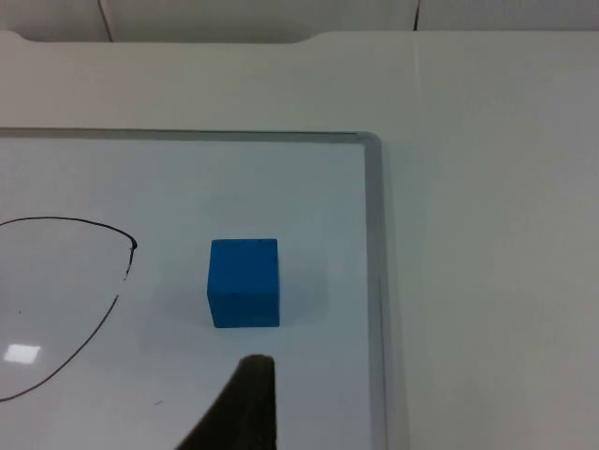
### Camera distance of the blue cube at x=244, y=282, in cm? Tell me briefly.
The camera is separated from the blue cube at x=244, y=282 by 39.4 cm.

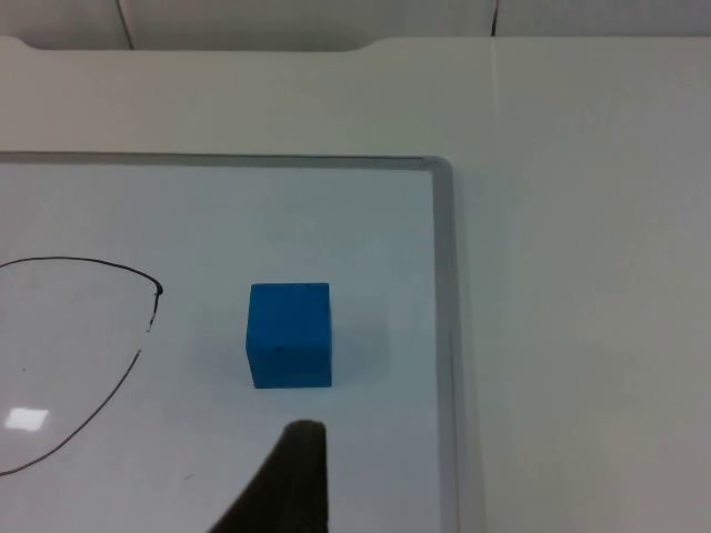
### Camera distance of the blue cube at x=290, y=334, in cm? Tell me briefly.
The camera is separated from the blue cube at x=290, y=334 by 39.4 cm.

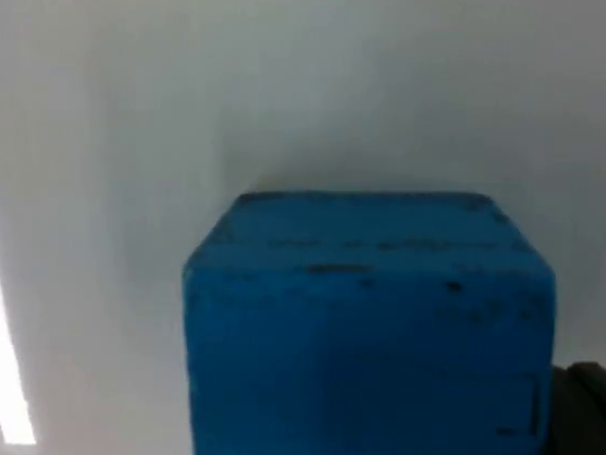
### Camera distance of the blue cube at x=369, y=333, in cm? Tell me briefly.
The camera is separated from the blue cube at x=369, y=333 by 8.9 cm.

